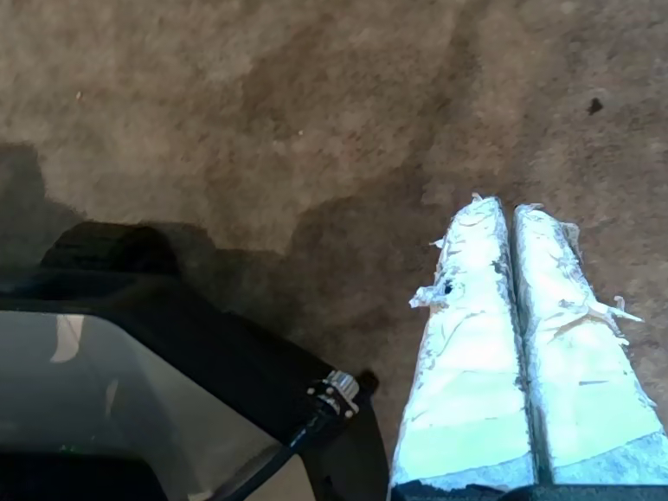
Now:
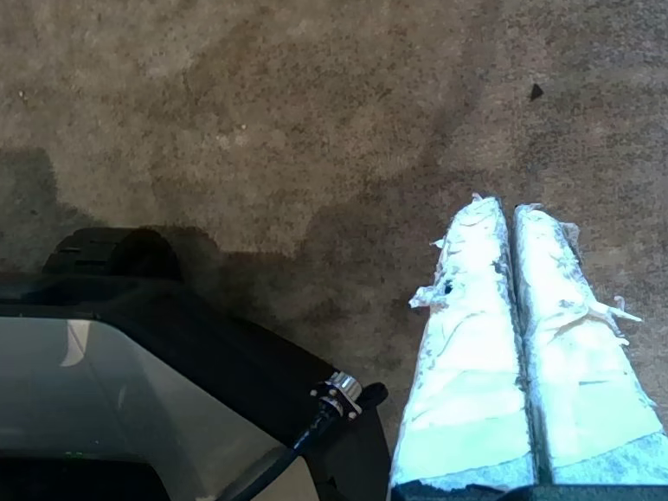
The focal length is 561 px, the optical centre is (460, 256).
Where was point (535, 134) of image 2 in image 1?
[592, 148]
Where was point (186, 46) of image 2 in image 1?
[247, 51]
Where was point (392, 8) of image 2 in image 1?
[455, 18]
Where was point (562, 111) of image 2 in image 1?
[621, 125]
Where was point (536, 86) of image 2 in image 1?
[596, 101]
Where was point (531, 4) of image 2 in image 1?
[595, 19]
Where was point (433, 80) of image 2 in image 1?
[493, 91]
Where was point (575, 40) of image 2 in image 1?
[637, 55]
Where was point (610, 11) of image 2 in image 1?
out of view
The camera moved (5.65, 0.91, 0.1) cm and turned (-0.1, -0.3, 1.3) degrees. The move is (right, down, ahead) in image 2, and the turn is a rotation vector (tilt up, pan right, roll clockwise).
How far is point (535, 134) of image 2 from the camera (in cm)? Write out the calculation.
Match in image 1: (592, 148)
Lens distortion: small
With the camera's turn undone = (592, 148) rotated by (0.1, 0.3, -1.3) degrees = (593, 144)
Parallax in x = 593 - 535 = 58 px
Pixels from centre = 593 - 460 = 133 px
Depth = (focal length * move right - pixels from centre * move ahead) / parallax = (561 * 5.65 - 133 * 0.1) / 58 = (3169.65 - 13.3) / 58 = 3156.35 / 58 = 54.4 cm
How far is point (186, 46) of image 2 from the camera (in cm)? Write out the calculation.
Match in image 1: (247, 51)
Lens distortion: small
With the camera's turn undone = (247, 51) rotated by (0.1, 0.3, -1.3) degrees = (246, 55)
Parallax in x = 246 - 186 = 60 px
Pixels from centre = 246 - 460 = -214 px
Depth = (focal length * move right - pixels from centre * move ahead) / parallax = (561 * 5.65 - (-214) * 0.1) / 60 = (3169.65 - (-21.4)) / 60 = 3191.05 / 60 = 53.2 cm
